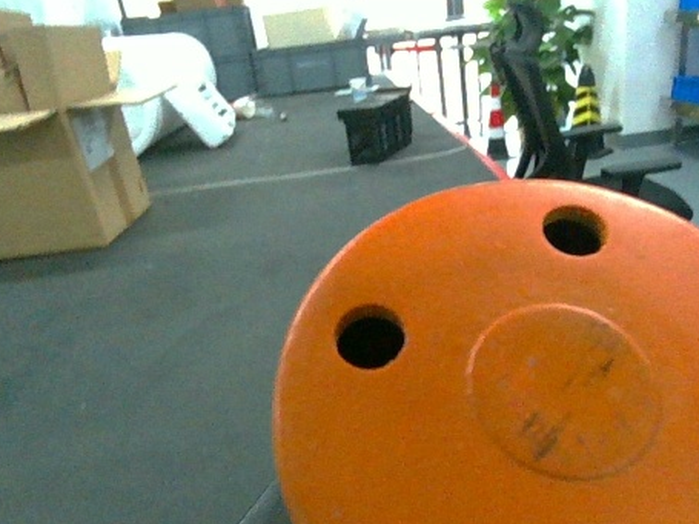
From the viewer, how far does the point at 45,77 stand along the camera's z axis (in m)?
1.081

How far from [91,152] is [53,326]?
0.406 metres

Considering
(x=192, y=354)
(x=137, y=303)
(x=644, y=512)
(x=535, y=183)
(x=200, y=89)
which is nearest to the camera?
(x=644, y=512)

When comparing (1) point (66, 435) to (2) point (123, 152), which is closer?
(1) point (66, 435)

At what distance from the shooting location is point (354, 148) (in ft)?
4.894

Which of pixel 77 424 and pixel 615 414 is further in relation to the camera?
pixel 77 424

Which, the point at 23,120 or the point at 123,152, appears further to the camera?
the point at 123,152

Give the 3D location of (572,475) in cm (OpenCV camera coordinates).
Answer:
(2.5, 2.4, 6.5)

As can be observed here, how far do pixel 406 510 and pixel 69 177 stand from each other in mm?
1179

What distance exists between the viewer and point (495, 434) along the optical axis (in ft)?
0.226

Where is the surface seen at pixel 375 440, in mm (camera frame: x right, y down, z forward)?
(3, 21, 71)

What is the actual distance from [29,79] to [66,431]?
0.697 metres

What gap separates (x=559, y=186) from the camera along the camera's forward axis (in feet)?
0.282

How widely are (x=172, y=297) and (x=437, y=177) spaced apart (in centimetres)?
63.6

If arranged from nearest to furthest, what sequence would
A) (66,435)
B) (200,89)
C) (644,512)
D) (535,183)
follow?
1. (644,512)
2. (535,183)
3. (66,435)
4. (200,89)

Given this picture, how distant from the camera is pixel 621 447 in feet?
0.216

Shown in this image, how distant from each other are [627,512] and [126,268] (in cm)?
106.9

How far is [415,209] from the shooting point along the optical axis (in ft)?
0.282

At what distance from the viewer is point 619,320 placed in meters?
0.072

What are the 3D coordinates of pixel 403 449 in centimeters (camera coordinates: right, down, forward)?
(0.6, 2.2, 7.0)

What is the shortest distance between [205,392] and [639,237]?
24.71 inches

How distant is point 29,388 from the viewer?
2.393 ft

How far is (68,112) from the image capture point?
3.625ft
